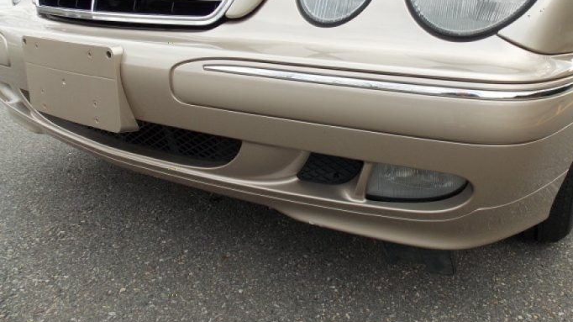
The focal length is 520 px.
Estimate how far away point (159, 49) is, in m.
0.88
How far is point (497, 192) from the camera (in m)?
0.79
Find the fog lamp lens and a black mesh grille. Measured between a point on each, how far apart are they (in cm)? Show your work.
Fog lamp lens: pixel (412, 184), depth ~ 83.9 cm
Black mesh grille: pixel (164, 143), depth ~ 103.1 cm
Difference across the image ~ 46.3 cm
Depth difference = 103.1 - 83.9 = 19.2 cm
Total distance = sqrt(difference across the image**2 + depth difference**2) = sqrt(46.3**2 + 19.2**2) = 50.1 cm
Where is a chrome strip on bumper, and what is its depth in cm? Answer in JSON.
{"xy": [391, 85], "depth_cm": 74.8}
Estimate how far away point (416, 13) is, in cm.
79.4
